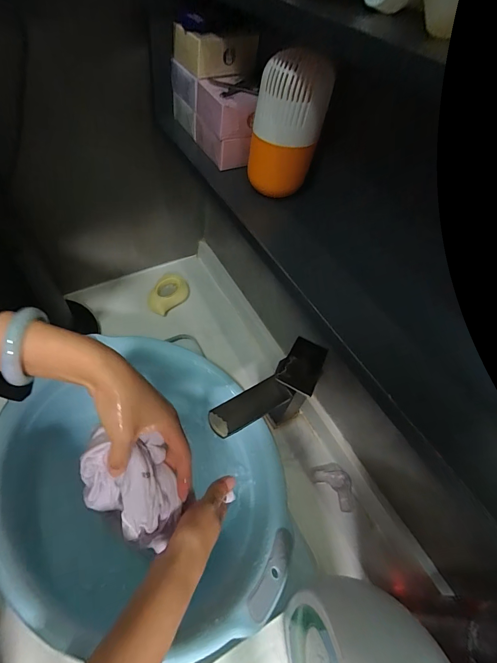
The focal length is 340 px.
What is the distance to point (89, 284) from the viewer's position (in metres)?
0.67

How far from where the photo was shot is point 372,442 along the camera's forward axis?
19.03 inches

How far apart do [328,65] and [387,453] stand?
0.43 metres

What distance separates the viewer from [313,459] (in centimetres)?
54.8

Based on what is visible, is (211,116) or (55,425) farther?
(55,425)

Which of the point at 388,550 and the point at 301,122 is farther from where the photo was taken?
the point at 388,550

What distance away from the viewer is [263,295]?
0.65 metres

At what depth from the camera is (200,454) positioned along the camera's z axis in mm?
570

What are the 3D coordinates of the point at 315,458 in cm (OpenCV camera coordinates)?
(9.5, 19.0, 55.0)

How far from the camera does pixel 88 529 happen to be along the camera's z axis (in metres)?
0.45

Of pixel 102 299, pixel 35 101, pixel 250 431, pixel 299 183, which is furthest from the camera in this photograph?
pixel 102 299

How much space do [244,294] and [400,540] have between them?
1.423 ft

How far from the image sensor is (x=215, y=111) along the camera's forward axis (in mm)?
344

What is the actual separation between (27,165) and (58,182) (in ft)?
0.18

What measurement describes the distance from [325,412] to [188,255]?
44.7cm

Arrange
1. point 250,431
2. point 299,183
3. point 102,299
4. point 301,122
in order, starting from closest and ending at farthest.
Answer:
point 301,122, point 299,183, point 250,431, point 102,299

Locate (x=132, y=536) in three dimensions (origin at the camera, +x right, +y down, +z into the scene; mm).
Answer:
(-118, 200, 335)

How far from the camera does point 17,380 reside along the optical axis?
275mm

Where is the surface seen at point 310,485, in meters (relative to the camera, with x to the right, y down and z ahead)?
(0.084, 0.222, 0.532)

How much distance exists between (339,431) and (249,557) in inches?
8.20

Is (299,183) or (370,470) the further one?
(370,470)

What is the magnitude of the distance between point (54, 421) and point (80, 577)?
0.20m

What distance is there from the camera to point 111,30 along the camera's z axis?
0.37m
